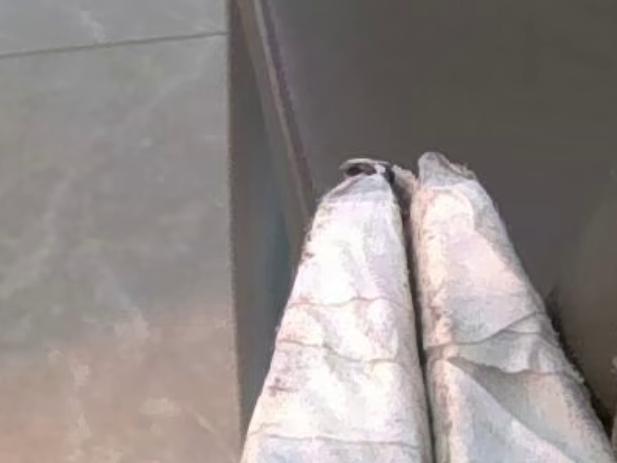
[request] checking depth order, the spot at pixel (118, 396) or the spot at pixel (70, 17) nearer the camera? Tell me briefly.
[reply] Should be the spot at pixel (118, 396).
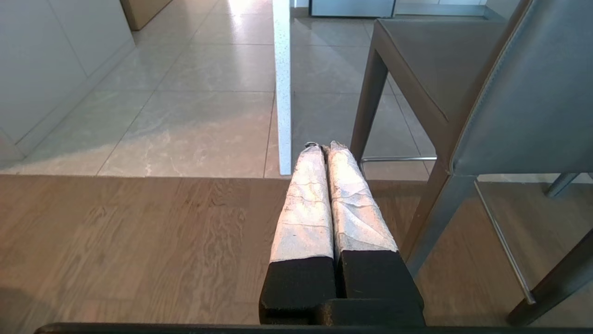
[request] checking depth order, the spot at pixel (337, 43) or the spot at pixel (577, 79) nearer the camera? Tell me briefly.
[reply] Should be the spot at pixel (577, 79).
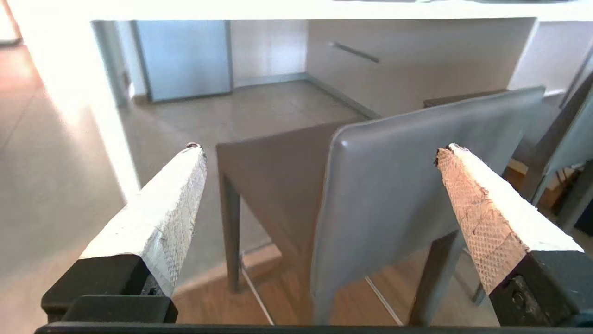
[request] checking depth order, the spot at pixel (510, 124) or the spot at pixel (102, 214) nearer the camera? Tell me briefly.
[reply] Should be the spot at pixel (510, 124).
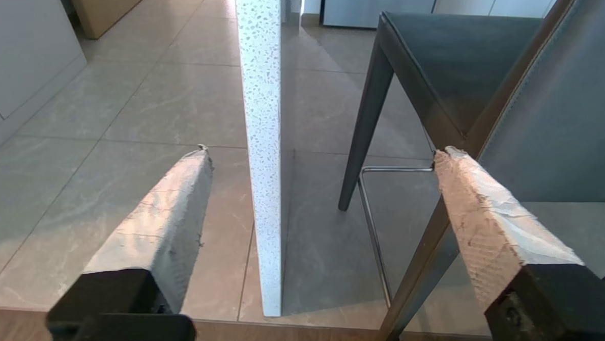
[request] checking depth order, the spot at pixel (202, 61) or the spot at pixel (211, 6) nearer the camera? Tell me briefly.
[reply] Should be the spot at pixel (202, 61).
